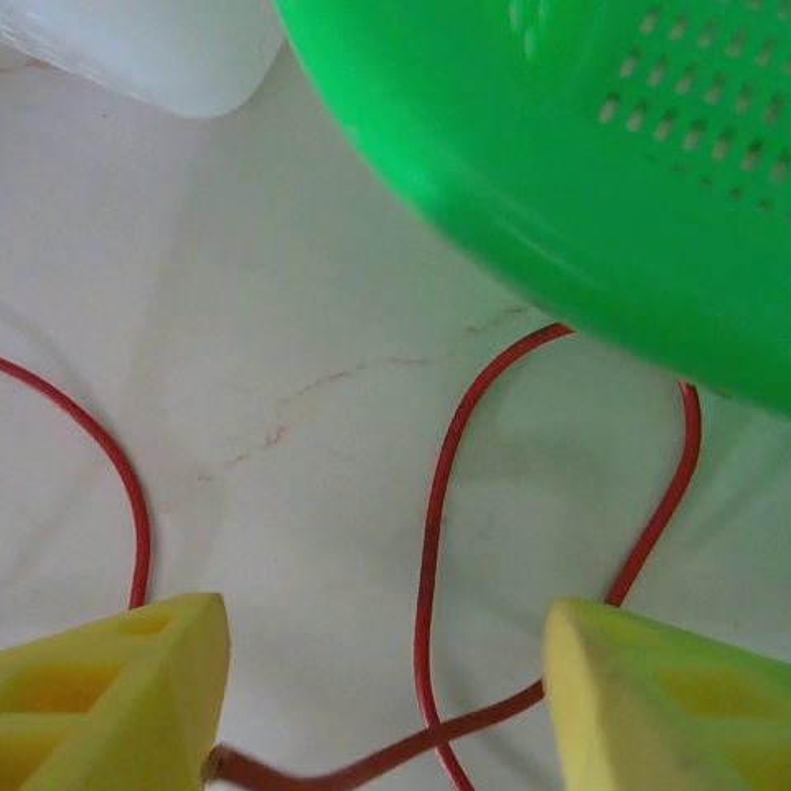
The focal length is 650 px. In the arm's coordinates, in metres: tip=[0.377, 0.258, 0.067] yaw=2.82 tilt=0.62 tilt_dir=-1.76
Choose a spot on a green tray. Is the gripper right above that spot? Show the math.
Green tray: pixel (646, 198)
Going straight down, the gripper lands at: (408, 581)
Gap right in the picture ~ 0.025 m
Gap up in the picture ~ 0.042 m
Picture right, in the arm's axes = (cos(yaw), sin(yaw)) = (cos(2.82), sin(2.82)) = (-0.949, 0.316)
Picture up, in the arm's axes = (-sin(yaw), cos(yaw)) = (-0.316, -0.949)
Move = gap right * picture right + gap up * picture up = 0.025 * (-0.949, 0.316) + 0.042 * (-0.316, -0.949) = (-0.037, -0.032) m
Target = tip + move = (0.377, 0.258) + (-0.037, -0.032) = (0.340, 0.226) m
Distance to move = sqrt((-0.037)**2 + (-0.032)**2) = 0.049 m
Lined up (within 0.02 m)? 0.049 >= 0.02, so no
